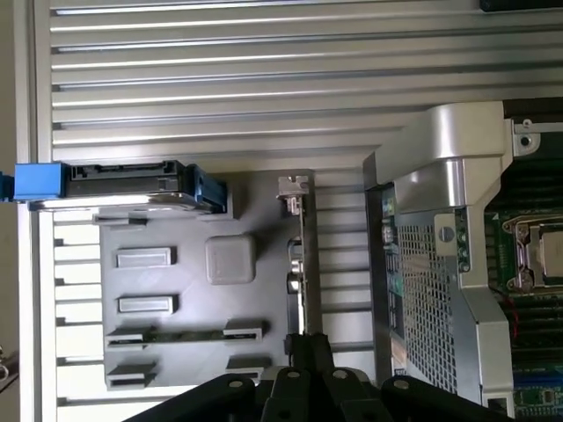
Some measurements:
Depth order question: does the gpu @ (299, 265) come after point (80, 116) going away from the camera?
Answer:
no
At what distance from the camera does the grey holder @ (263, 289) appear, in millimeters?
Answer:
346 mm.
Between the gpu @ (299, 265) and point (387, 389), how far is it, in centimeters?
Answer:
Approximately 17.3 cm.
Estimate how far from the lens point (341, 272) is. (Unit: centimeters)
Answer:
About 35.2 cm.
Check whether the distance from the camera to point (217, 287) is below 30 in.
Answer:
yes
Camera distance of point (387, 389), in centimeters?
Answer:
Its depth is about 9.8 cm.
